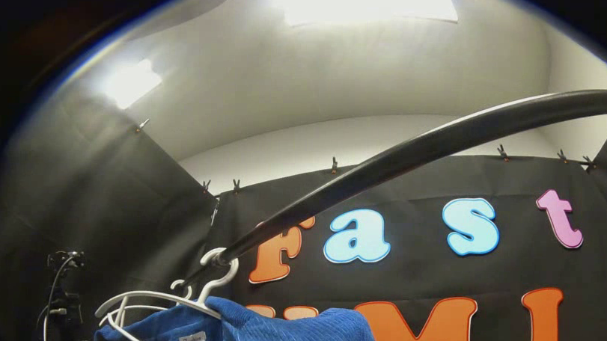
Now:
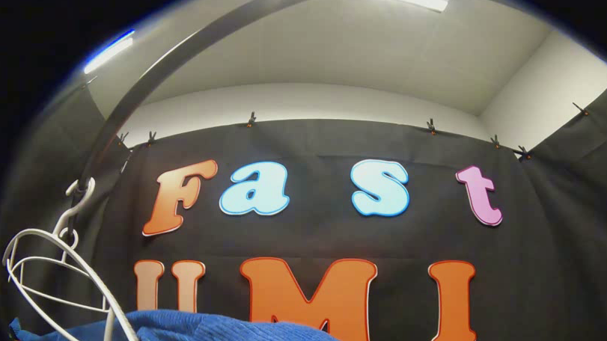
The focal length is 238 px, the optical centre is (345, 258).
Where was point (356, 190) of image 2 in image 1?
[450, 231]
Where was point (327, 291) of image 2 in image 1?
[433, 327]
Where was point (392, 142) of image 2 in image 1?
[473, 177]
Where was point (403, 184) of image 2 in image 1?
[491, 220]
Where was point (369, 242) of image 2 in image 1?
[467, 280]
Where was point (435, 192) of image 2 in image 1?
[521, 223]
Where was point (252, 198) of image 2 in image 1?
[355, 246]
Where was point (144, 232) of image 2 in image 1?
[250, 279]
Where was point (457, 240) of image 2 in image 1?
[545, 268]
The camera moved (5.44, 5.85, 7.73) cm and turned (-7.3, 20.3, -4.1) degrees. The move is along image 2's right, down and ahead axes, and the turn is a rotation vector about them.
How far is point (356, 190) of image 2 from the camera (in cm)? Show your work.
Match in image 1: (450, 231)
Lens distortion: too large to triangulate
Depth by eye ≈ 75.4 cm
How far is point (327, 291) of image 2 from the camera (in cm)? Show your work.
Match in image 1: (433, 327)
Lens distortion: too large to triangulate
Depth by eye ≈ 61.9 cm
